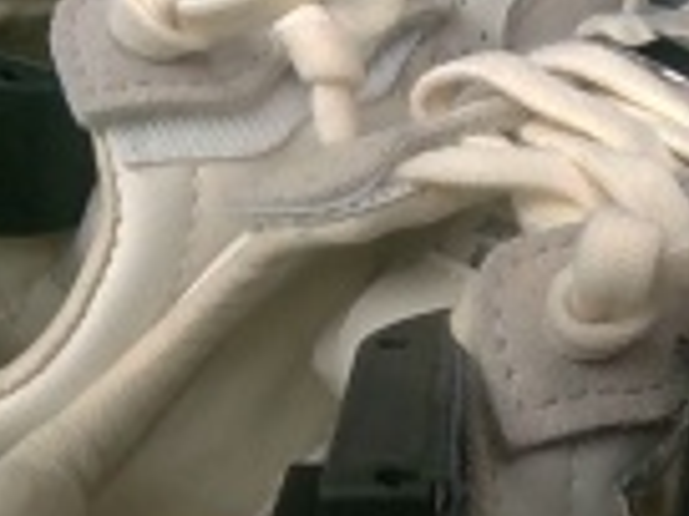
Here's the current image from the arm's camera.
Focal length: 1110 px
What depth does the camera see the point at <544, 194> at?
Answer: about 10 centimetres
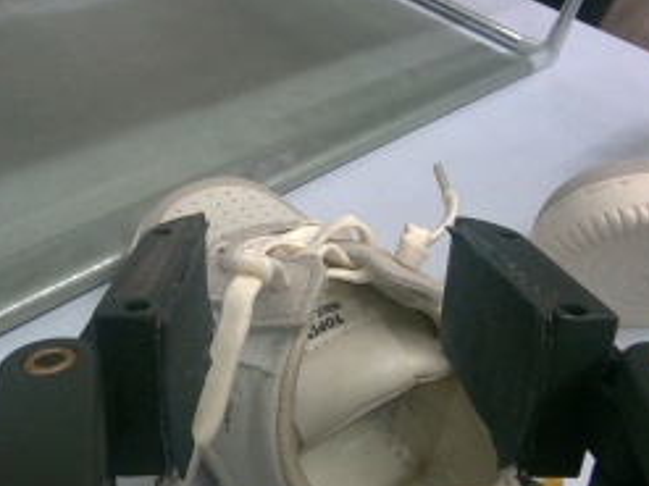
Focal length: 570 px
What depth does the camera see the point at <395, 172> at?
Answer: about 29 centimetres
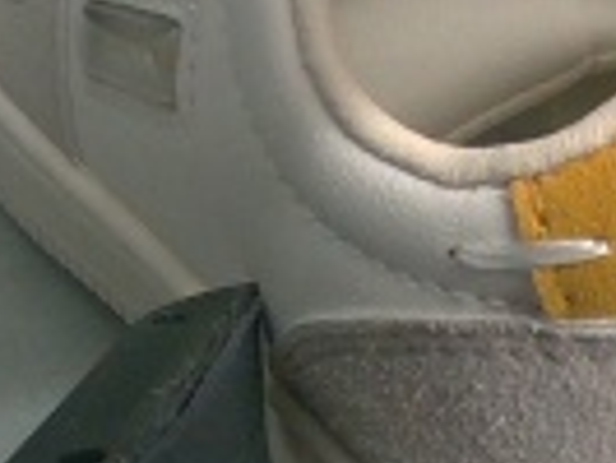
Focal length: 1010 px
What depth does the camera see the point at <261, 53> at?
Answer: about 9 centimetres
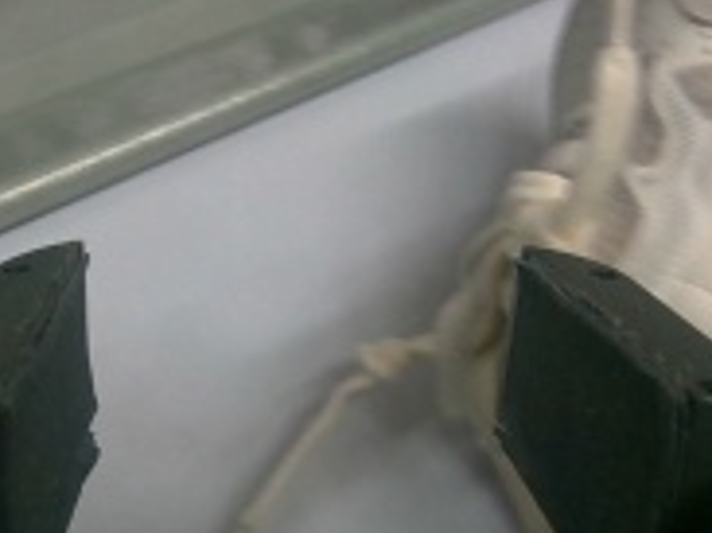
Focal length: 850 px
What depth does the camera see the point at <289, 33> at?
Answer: about 23 centimetres
